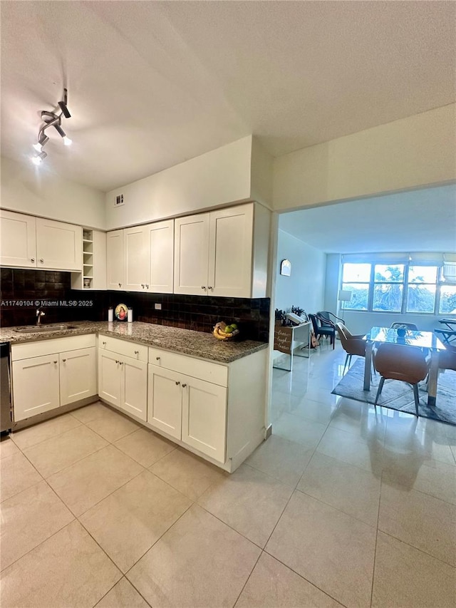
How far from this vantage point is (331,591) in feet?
3.89

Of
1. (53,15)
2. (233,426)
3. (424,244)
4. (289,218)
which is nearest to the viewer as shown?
(53,15)

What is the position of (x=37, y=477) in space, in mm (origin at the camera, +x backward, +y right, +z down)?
(-1846, -1474, 1339)

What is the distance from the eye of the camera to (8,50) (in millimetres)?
1262

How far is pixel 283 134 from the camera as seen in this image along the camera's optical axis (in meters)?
1.88

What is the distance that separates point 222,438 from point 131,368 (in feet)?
4.08

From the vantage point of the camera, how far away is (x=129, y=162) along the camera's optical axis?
243cm

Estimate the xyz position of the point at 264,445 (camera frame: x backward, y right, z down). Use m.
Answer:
(-2.29, 0.35, 1.36)

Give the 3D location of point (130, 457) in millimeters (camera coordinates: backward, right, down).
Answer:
(-2080, -854, 1342)

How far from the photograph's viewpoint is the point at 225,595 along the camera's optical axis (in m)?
1.17

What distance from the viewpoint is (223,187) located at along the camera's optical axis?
208 centimetres

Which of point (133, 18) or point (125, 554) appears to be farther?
point (125, 554)

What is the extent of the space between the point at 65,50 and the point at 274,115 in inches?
49.7

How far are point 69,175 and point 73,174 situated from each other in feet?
0.26

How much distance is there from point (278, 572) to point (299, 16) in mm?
2710

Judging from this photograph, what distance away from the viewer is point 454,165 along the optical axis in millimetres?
1507

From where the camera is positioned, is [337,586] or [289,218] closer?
[337,586]

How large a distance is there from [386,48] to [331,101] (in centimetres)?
37

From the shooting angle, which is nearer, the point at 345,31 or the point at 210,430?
the point at 345,31

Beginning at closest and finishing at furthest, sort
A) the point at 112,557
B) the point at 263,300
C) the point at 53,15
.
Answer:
the point at 53,15 < the point at 112,557 < the point at 263,300

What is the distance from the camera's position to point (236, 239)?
83.7 inches

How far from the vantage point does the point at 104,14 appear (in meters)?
1.09

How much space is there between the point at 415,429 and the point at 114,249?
14.0ft
